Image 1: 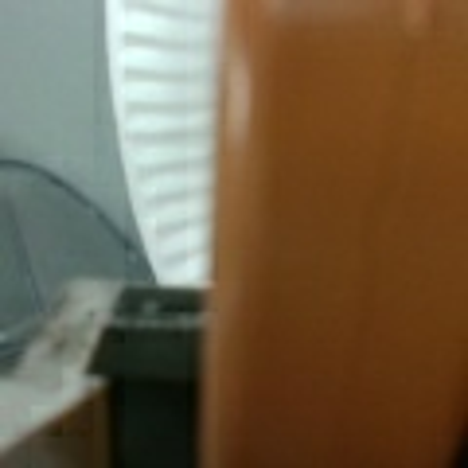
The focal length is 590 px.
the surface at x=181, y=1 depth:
0.15m
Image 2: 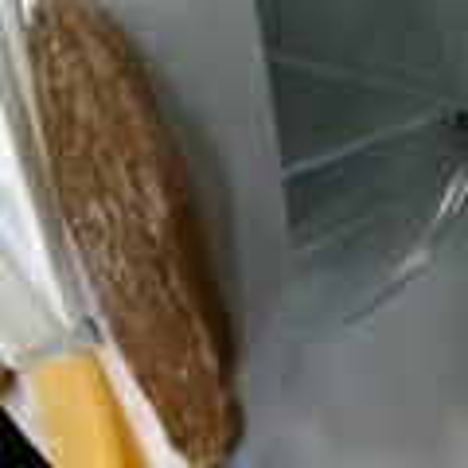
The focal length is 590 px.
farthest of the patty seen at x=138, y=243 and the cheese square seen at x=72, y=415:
the cheese square
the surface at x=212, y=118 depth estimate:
0.07m
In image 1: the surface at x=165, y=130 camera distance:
0.17m
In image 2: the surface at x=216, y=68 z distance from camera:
0.07m
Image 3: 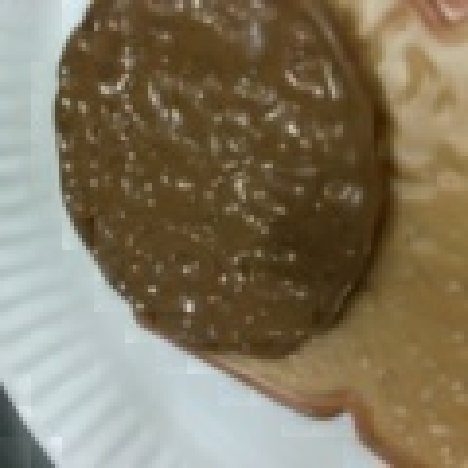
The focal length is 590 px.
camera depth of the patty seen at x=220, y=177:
0.11m
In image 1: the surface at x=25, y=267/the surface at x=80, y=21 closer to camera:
the surface at x=80, y=21
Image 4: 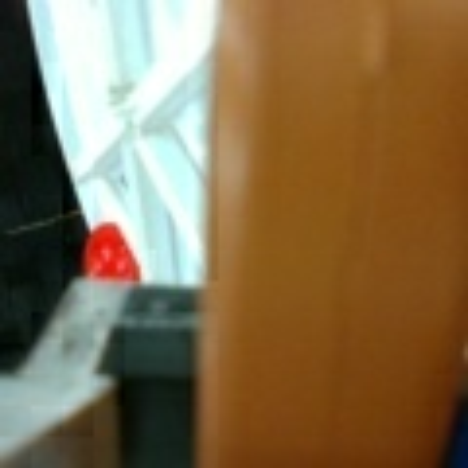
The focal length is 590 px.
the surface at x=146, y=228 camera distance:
0.20m
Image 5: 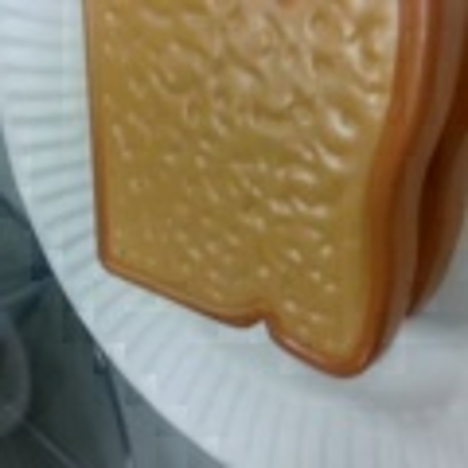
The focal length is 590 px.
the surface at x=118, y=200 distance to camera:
0.15m
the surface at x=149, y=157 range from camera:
0.14m
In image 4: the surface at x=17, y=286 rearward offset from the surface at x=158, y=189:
0.46m
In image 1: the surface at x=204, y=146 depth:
0.16m
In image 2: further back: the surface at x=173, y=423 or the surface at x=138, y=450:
the surface at x=138, y=450
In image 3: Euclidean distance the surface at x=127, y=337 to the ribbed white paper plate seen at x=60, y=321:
0.02m
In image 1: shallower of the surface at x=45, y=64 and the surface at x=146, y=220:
the surface at x=146, y=220
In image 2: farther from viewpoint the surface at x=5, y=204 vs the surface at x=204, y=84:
the surface at x=5, y=204
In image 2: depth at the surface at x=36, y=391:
0.20m
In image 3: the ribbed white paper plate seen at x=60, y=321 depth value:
0.16m
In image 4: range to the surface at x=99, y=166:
0.23m
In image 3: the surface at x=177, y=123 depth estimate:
0.11m
